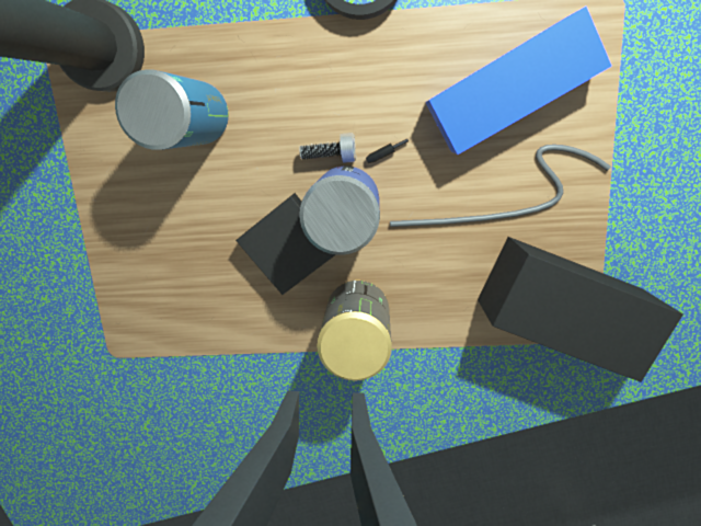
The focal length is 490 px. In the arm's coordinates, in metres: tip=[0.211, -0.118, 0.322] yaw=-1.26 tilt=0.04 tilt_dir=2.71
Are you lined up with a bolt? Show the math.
Bolt: at (332, 149)
Spot straight below the gripper: (357, 232)
Error right in the picture ~ -0.030 m
Error up in the picture ~ 0.070 m
Picture right, in the arm's axes = (cos(yaw), sin(yaw)) = (cos(-1.26), sin(-1.26)) = (0.306, -0.952)
Picture up, in the arm's axes = (-sin(yaw), cos(yaw)) = (0.952, 0.306)
Move = error right * picture right + error up * picture up = -0.030 * (0.306, -0.952) + 0.070 * (0.952, 0.306) = (0.057, 0.050) m
Target = tip + move = (0.211, -0.118) + (0.057, 0.050) = (0.268, -0.068) m
Length of the move = sqrt(0.057**2 + 0.050**2) = 0.076 m
Lined up (within 0.02 m)? 0.076 >= 0.02, so no
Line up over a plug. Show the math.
Plug: at (383, 151)
Spot straight below the gripper: (357, 232)
Error right in the picture ~ 0.024 m
Error up in the picture ~ 0.068 m
Picture right, in the arm's axes = (cos(yaw), sin(yaw)) = (cos(-1.26), sin(-1.26)) = (0.306, -0.952)
Picture up, in the arm's axes = (-sin(yaw), cos(yaw)) = (0.952, 0.306)
Move = error right * picture right + error up * picture up = 0.024 * (0.306, -0.952) + 0.068 * (0.952, 0.306) = (0.072, -0.002) m
Target = tip + move = (0.211, -0.118) + (0.072, -0.002) = (0.283, -0.120) m
Length of the move = sqrt(0.072**2 + (-0.002)**2) = 0.072 m
Lined up already (within 0.02 m)? 0.072 >= 0.02, so no
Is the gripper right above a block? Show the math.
Block: at (519, 81)
Spot straight below the gripper: (357, 232)
Error right in the picture ~ 0.151 m
Error up in the picture ~ 0.137 m
Picture right, in the arm's axes = (cos(yaw), sin(yaw)) = (cos(-1.26), sin(-1.26)) = (0.306, -0.952)
Picture up, in the arm's axes = (-sin(yaw), cos(yaw)) = (0.952, 0.306)
Move = error right * picture right + error up * picture up = 0.151 * (0.306, -0.952) + 0.137 * (0.952, 0.306) = (0.177, -0.102) m
Target = tip + move = (0.211, -0.118) + (0.177, -0.102) = (0.388, -0.220) m
Length of the move = sqrt(0.177**2 + (-0.102)**2) = 0.204 m
Lined up (within 0.02 m)? 0.204 >= 0.02, so no
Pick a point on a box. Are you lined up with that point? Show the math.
Box: at (283, 247)
Spot straight below the gripper: (357, 232)
Error right in the picture ~ -0.084 m
Error up in the picture ~ -0.036 m
Picture right, in the arm's axes = (cos(yaw), sin(yaw)) = (cos(-1.26), sin(-1.26)) = (0.306, -0.952)
Picture up, in the arm's axes = (-sin(yaw), cos(yaw)) = (0.952, 0.306)
Move = error right * picture right + error up * picture up = -0.084 * (0.306, -0.952) + (-0.036) * (0.952, 0.306) = (-0.060, 0.069) m
Target = tip + move = (0.211, -0.118) + (-0.060, 0.069) = (0.151, -0.049) m
Length of the move = sqrt((-0.060)**2 + 0.069**2) = 0.091 m
Lined up (within 0.02 m)? 0.091 >= 0.02, so no
